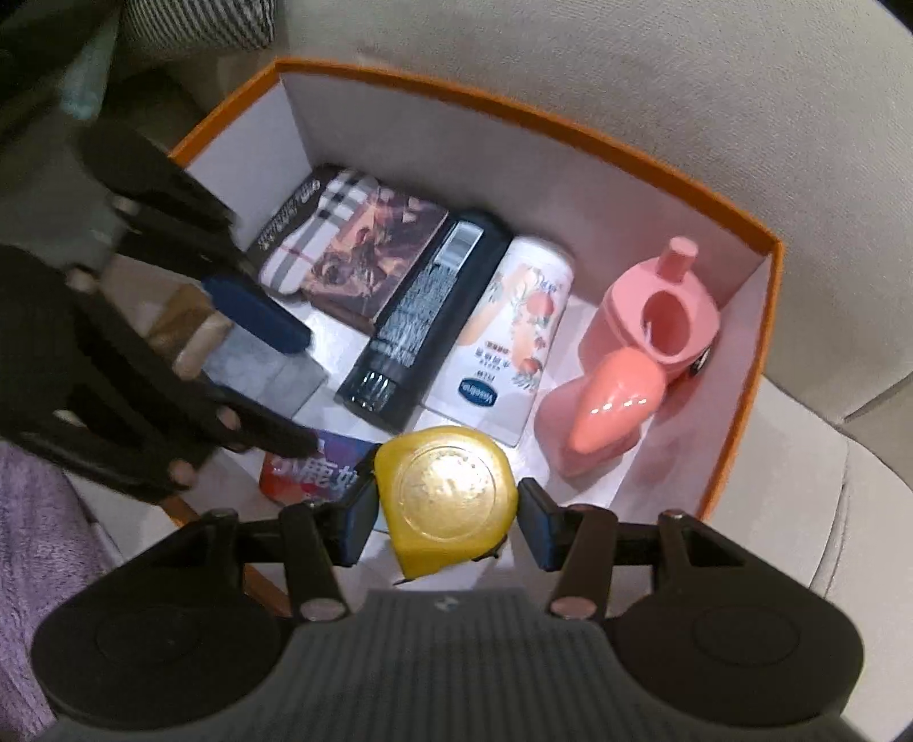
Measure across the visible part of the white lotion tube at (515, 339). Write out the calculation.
Real size ≈ 4.8 cm
Edges: (469, 318), (548, 354)
Size in pixels = √((548 - 469)² + (354 - 318)²) = 87 px
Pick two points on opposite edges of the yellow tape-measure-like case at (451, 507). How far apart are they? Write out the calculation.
Real size ≈ 4.7 cm
Edges: (429, 428), (467, 561)
Size in pixels = √((467 - 429)² + (561 - 428)²) = 138 px
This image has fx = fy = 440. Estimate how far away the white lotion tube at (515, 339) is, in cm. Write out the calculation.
Distance = focal length · real size / size in pixels = 440 · 4.8 / 87 = 24.3 cm
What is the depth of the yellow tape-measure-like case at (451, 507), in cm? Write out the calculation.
Distance = focal length · real size / size in pixels = 440 · 4.7 / 138 = 15.0 cm
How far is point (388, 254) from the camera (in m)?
0.250
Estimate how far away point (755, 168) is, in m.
0.163
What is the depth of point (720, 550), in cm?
7.1
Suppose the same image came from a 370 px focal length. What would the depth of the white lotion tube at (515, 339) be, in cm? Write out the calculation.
Distance = focal length · real size / size in pixels = 370 · 4.8 / 87 = 20.4 cm
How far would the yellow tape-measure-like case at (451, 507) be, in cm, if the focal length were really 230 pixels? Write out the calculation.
Distance = focal length · real size / size in pixels = 230 · 4.7 / 138 = 7.8 cm
